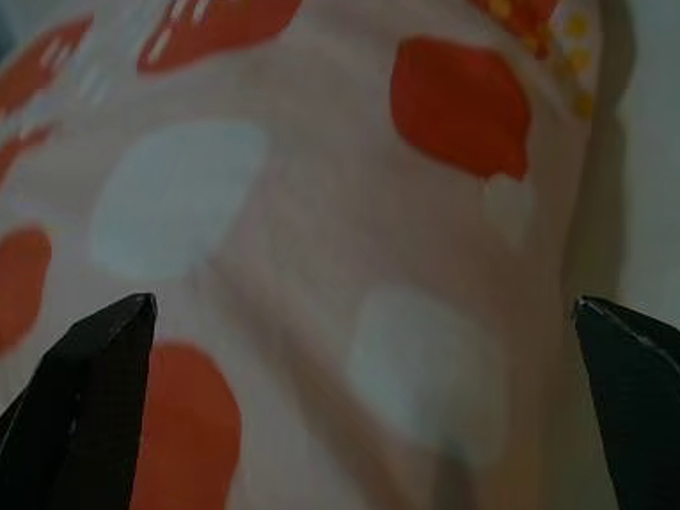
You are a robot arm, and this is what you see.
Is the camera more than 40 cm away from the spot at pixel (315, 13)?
Nope.

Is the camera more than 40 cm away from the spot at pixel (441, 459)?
Nope.

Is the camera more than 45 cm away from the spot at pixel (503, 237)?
Nope.

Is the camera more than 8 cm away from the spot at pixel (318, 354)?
Yep.

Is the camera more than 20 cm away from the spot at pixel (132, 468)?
Nope.

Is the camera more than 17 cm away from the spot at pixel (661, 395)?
Nope.

